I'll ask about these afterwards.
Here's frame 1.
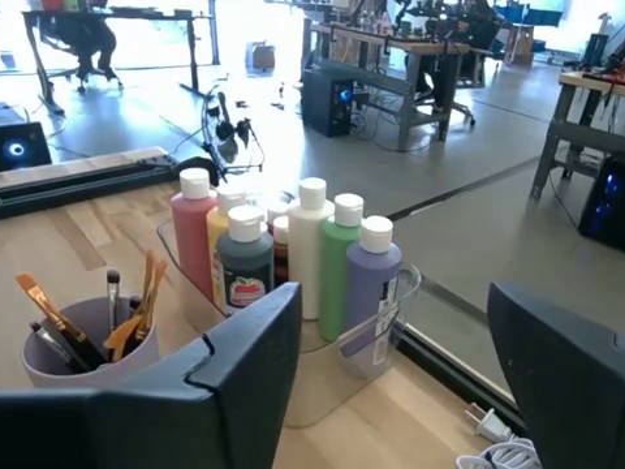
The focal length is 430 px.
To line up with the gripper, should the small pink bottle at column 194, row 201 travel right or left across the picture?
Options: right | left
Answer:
right
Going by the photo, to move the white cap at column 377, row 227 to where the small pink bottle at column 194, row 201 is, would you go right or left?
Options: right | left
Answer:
left
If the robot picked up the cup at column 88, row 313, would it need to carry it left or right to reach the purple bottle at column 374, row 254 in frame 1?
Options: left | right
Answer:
right
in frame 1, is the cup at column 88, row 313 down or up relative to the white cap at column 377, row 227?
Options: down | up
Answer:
down
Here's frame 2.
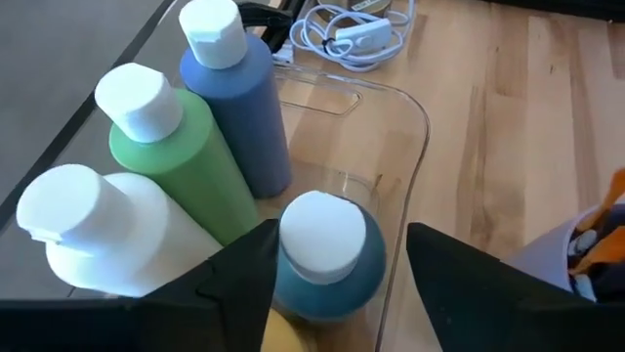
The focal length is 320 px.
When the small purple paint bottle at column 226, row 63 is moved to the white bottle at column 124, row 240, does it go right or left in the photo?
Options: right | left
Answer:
left
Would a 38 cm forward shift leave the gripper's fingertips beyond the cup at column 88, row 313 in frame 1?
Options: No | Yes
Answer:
Yes
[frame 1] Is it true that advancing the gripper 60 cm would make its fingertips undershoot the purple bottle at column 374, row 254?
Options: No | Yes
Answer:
No
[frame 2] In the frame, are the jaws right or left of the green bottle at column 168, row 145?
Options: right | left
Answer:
right
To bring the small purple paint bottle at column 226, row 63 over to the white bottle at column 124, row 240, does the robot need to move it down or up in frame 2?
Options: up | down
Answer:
down
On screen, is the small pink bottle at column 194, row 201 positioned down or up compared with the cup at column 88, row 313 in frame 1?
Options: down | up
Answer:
up
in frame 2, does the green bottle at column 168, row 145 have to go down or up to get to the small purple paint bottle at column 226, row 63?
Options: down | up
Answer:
up
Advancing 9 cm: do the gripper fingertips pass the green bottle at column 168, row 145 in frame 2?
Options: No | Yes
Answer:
Yes
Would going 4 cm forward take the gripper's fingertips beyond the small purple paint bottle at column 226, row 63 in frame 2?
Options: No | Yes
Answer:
No
